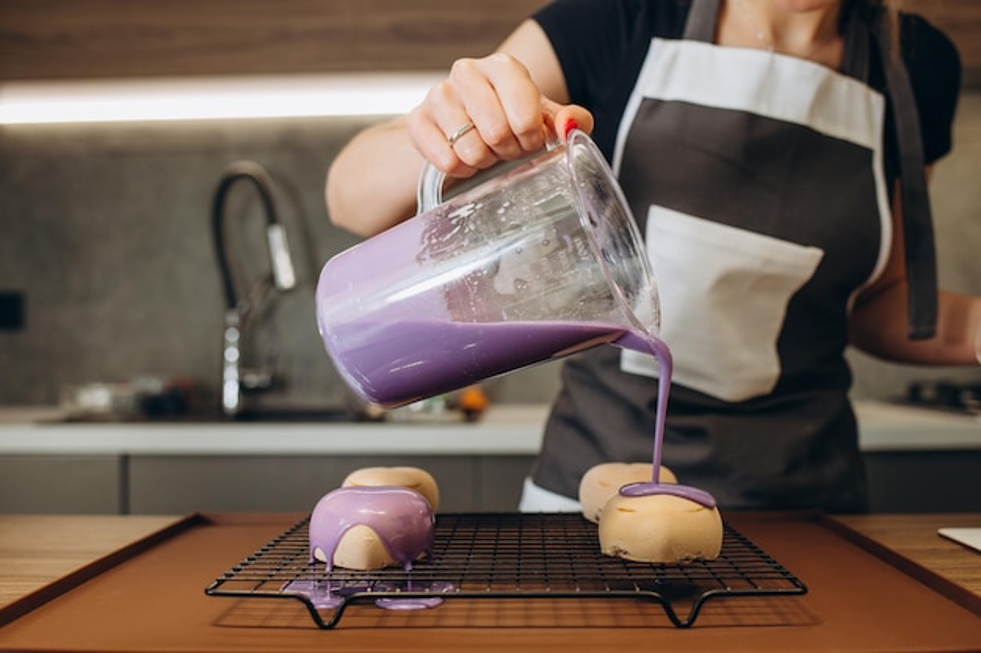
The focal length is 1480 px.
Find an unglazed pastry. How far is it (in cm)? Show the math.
Position in the image: (660, 530)
Endpoints: (600, 525), (721, 533)
Apparent size = √((721 − 600)² + (533 − 525)²) = 121 px
Actual size ≈ 7.7 cm
Depth = focal length × actual size ÷ apparent size = 1480 × 7.7 ÷ 121 = 94.2 cm
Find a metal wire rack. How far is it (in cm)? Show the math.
Position in the image: (506, 570)
Endpoints: (206, 589), (793, 575)
Apparent size = √((793 − 206)² + (589 − 575)²) = 587 px
Actual size ≈ 36.8 cm
Depth = focal length × actual size ÷ apparent size = 1480 × 36.8 ÷ 587 = 92.8 cm
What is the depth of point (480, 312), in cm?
91.1
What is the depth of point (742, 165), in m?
1.228
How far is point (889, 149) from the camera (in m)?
1.280
